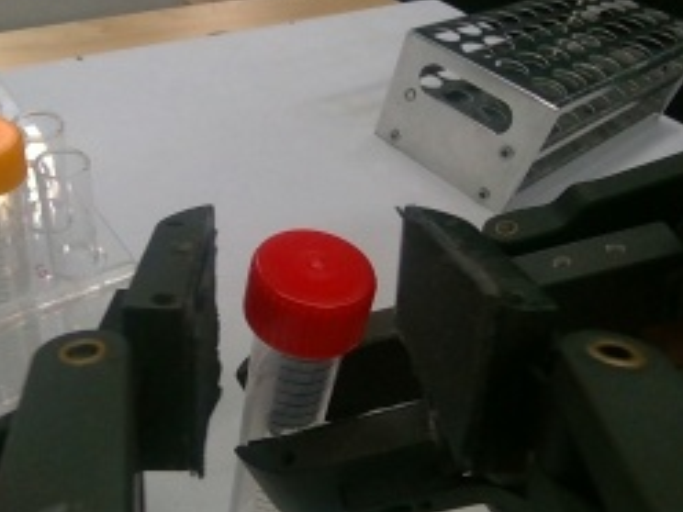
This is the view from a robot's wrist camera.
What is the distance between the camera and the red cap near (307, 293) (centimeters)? 9
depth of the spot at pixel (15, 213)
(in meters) 0.14
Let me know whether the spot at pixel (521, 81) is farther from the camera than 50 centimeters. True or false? False.
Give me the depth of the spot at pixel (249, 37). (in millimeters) 484
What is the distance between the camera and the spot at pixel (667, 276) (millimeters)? 132
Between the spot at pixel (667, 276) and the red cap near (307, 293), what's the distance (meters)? 0.08
